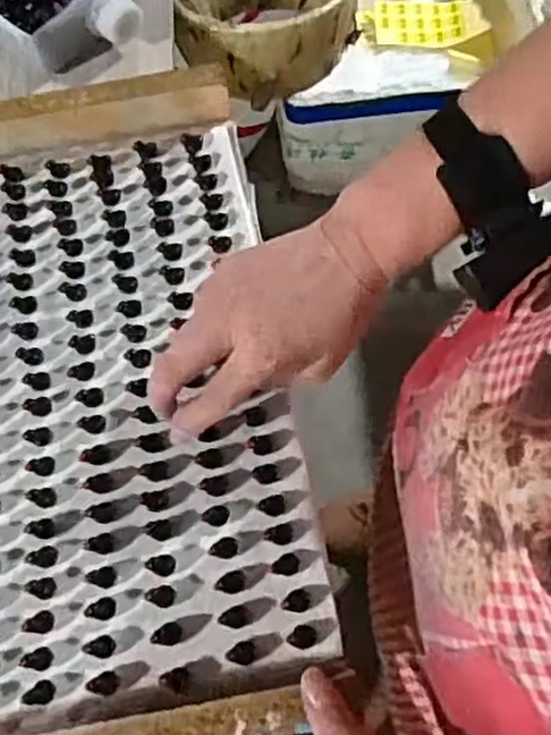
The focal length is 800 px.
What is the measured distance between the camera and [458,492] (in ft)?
1.195

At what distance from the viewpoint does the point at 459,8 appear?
1.329 m

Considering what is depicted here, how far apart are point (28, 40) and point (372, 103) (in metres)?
0.691

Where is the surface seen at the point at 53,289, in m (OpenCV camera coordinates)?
(-0.144, -0.051, 0.511)

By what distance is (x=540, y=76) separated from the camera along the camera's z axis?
1.174ft

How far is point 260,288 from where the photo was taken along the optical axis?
1.334 ft

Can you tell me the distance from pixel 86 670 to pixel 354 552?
0.779 m

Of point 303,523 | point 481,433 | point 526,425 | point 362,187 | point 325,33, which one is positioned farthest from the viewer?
point 325,33

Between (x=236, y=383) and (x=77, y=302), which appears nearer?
(x=236, y=383)

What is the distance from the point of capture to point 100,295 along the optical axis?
0.504 meters

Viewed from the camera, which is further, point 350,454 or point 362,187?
point 350,454

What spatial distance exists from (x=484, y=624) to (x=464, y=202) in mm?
191

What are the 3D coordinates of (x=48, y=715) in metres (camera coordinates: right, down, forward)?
(-0.117, 0.175, 0.433)

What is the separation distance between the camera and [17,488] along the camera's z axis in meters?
0.471

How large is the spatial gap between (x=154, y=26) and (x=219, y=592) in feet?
1.423

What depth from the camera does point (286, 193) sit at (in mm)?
1367

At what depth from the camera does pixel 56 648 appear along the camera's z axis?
1.463 feet

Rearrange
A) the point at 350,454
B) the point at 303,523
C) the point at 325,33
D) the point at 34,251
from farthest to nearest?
the point at 350,454 → the point at 325,33 → the point at 34,251 → the point at 303,523

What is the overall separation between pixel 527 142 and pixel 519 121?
11 millimetres

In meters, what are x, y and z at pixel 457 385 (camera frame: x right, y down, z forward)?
(0.085, 0.007, 0.385)

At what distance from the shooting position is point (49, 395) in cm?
48.7

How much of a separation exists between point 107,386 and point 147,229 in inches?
4.30

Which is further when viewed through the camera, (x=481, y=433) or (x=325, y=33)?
(x=325, y=33)
